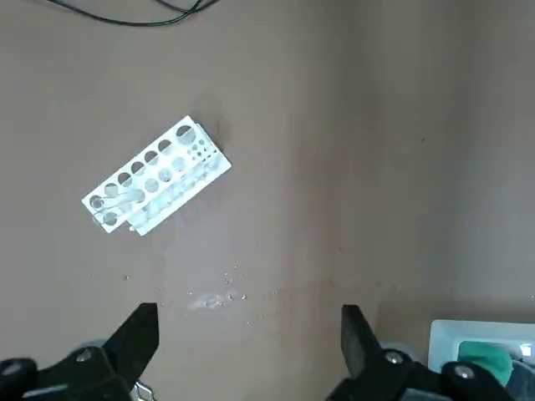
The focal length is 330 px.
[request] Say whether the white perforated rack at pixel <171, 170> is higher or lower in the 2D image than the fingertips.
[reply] Higher.
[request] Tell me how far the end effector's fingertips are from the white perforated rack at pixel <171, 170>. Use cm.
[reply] 40.3 cm.
